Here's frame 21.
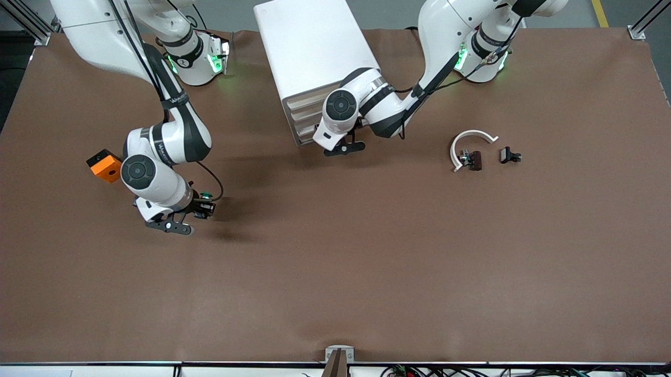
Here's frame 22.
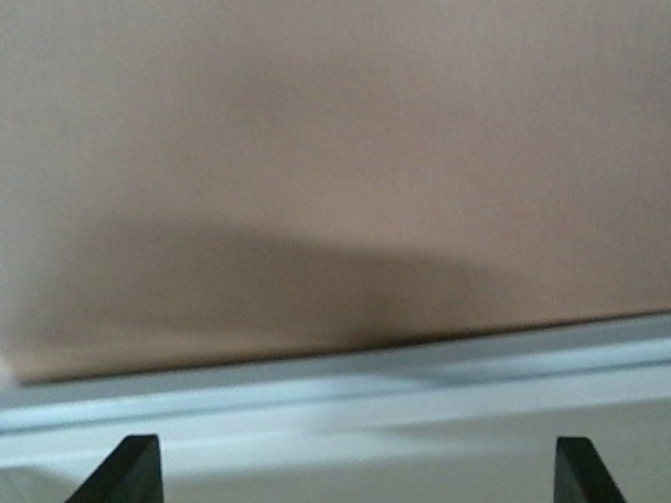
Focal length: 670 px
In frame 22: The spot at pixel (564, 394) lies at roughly 184 millimeters from the camera.
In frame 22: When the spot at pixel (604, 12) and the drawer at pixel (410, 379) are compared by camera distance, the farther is the drawer at pixel (410, 379).
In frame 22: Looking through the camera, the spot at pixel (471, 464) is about 196 millimeters away.
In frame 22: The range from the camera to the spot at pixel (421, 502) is 207 millimeters.
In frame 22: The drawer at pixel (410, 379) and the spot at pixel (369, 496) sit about 41 millimeters from each other.
